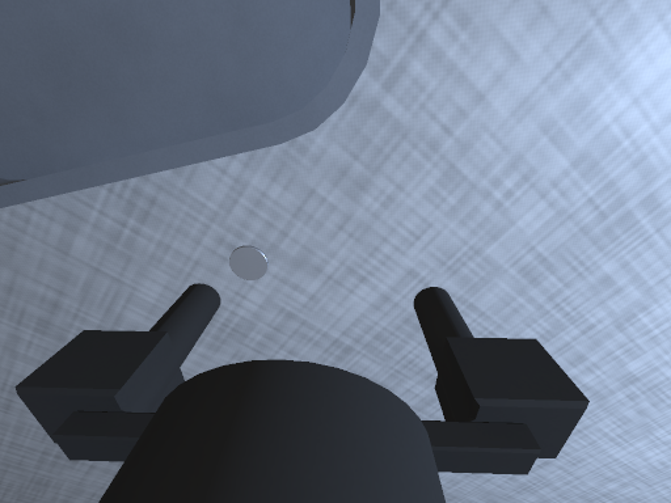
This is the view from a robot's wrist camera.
<question>Tell me the distance from the camera to the spot at pixel 587,309. Give it in inches. Reply in plain English.</question>
<answer>Around 6.6 inches.</answer>
<question>Measured from the camera, is the spot at pixel 311,42 farther than the coin at 248,262? Reply YES or NO.</question>
<answer>NO</answer>
<question>Please tell me the depth of the spot at pixel 194,208 as seen from the camera. Give it in inches. Reply in plain English.</question>
<answer>It's 5.3 inches away.</answer>
<question>For this image, is the spot at pixel 346,157 less than 10 inches away from the camera? Reply YES or NO.</question>
<answer>YES</answer>
<question>The spot at pixel 385,199 to the coin at 248,262, how far in inches? Reply in plain English.</question>
<answer>Best guess: 3.1 inches.</answer>
<question>From the camera, how far is the spot at pixel 43,140 in inches? Reply in plain English.</question>
<answer>Its depth is about 4.7 inches.</answer>
<question>Distance of the spot at pixel 650,353 relative to the spot at pixel 43,140 in inches? Reply in plain English.</question>
<answer>Estimated: 14.2 inches.</answer>
<question>Depth of the spot at pixel 650,353 minus depth of the spot at pixel 385,199 in inches? Reply in plain English.</question>
<answer>My estimate is 1.9 inches.</answer>
